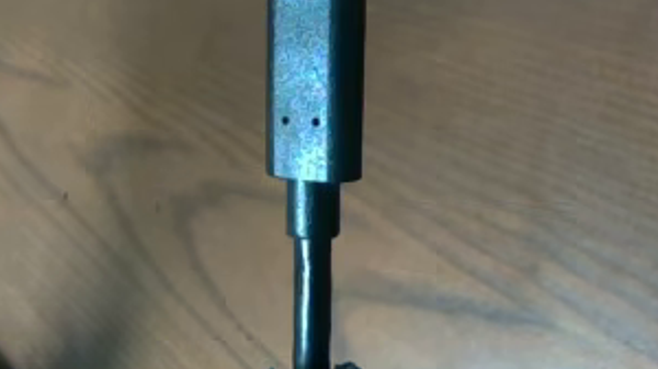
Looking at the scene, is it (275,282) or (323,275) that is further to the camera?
(275,282)

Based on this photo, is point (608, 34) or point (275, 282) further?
point (275, 282)

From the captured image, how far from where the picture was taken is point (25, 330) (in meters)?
0.464

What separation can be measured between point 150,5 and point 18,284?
0.691 feet

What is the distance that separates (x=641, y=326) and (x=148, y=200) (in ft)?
0.897

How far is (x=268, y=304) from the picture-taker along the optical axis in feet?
1.131

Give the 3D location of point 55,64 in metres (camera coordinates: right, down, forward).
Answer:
(-0.199, -0.087, 0.505)

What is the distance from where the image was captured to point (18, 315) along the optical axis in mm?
472

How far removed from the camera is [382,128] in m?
0.325

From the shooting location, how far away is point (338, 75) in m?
0.086

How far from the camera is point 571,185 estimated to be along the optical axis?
0.885 ft

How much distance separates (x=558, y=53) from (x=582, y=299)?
0.312 feet

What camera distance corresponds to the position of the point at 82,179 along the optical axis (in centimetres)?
45.9

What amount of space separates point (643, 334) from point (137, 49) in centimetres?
33.6

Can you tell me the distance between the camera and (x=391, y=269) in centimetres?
30.9

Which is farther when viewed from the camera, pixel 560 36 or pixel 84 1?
pixel 84 1

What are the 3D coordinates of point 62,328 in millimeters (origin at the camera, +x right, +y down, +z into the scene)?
(-168, 90, 440)
